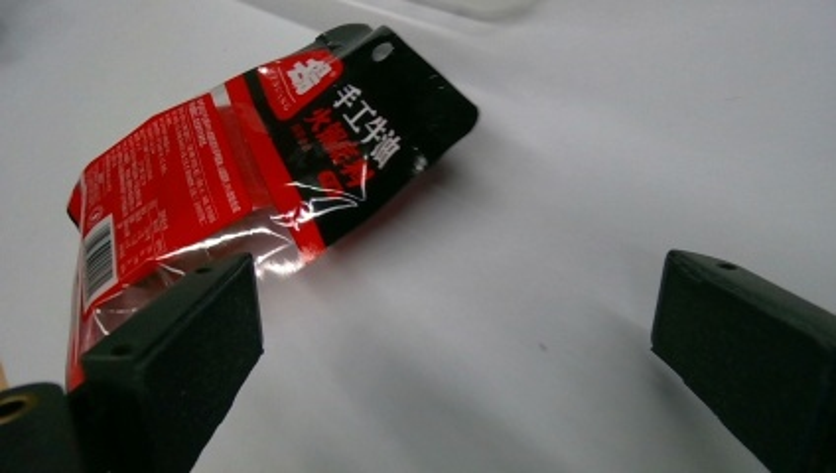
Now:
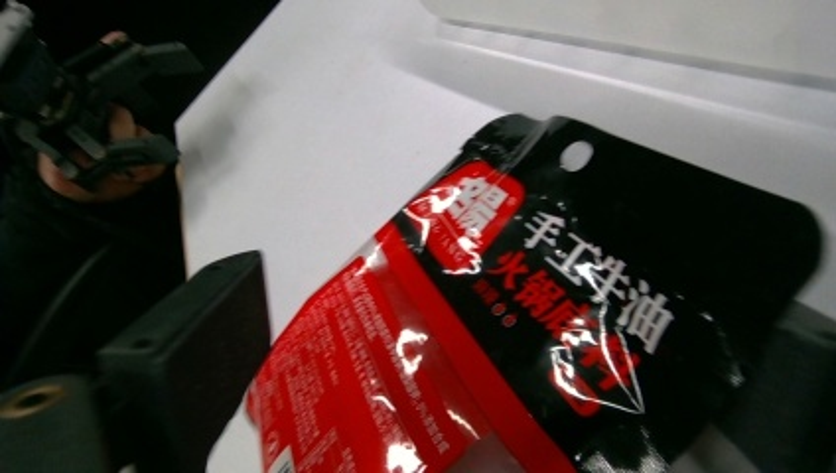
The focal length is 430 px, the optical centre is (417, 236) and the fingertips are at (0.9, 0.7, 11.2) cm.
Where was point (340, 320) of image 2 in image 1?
[178, 132]
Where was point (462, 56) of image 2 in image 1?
out of view
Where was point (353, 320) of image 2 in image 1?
[190, 132]
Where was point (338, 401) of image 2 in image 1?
[163, 183]
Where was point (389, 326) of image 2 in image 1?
[218, 139]
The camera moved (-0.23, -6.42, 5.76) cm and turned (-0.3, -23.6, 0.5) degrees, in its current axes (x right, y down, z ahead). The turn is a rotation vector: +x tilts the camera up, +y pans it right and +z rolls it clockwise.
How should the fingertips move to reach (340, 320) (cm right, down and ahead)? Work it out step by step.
Same point in image 1: (178, 132)
Lens distortion: small
Corrected for the turn = (178, 132) rotated by (0.3, 23.6, -0.5) degrees = (375, 144)
Shift in y = 144 - 320 = -176 px
Pixels from centre = 144 - 236 = -92 px
Depth = (focal length · move down - pixels from centre · move ahead) / shift = (430 · (-6.42) - (-92) · 5.76) / (-176) = (-2760.6 - (-529.92)) / (-176) = -2230.68 / (-176) = 12.7 cm
Right of the camera = (x - centre x) · depth / focal length = (340 - 417) · 12.7 / 430 = -2.3 cm
Down from the camera = (y - centre y) · depth / focal length = (320 - 236) · 12.7 / 430 = 2.5 cm
From the fingertips = (right, down, depth) - fingertips = (-2.3, 2.5, 12.7) - (0.9, 0.7, 11.2) = (-3.2, 1.8, 1.5) cm
Between the fingers? no
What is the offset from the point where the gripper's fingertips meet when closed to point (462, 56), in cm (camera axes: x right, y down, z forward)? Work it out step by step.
Same point in image 1: out of view, so can't triangulate
Depth ≈ 20.4 cm
Right of the camera = (x - centre x) · depth / focal length = (462 - 417) · 20.4 / 430 = 2.1 cm
Down from the camera = (y - centre y) · depth / focal length = (56 - 236) · 20.4 / 430 = -8.5 cm
From the fingertips = (right, down, depth) - fingertips = (2.1, -8.5, 20.4) - (0.9, 0.7, 11.2) = (1.2, -9.2, 9.2) cm
Between the fingers? no
